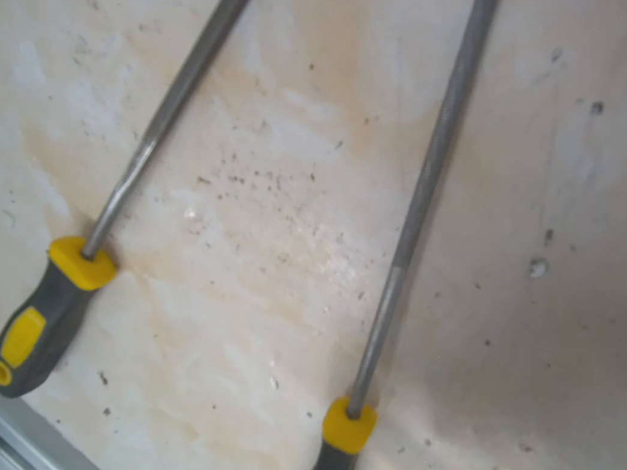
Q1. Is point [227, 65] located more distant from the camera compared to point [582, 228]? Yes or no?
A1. yes

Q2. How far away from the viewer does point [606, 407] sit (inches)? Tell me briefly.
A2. Roughly 3.3 in from the viewpoint.

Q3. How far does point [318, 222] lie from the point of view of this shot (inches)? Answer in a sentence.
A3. That's 4.0 in.

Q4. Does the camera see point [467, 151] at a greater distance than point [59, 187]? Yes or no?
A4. no

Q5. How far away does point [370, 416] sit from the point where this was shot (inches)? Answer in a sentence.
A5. It's about 4.2 in away.

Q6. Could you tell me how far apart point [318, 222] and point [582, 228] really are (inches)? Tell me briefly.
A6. Looks like 2.3 in.

